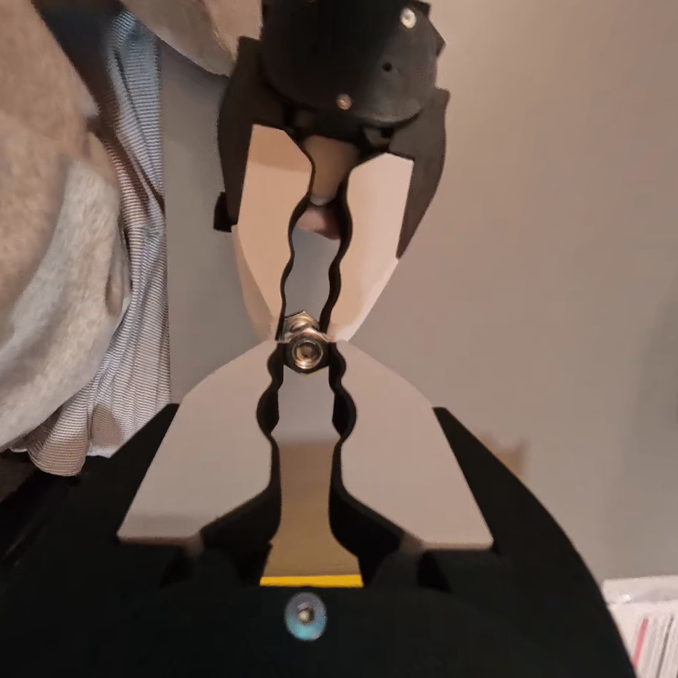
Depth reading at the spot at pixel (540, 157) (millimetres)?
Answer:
319
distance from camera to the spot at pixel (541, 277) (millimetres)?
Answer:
335
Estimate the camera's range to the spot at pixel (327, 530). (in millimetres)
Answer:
336
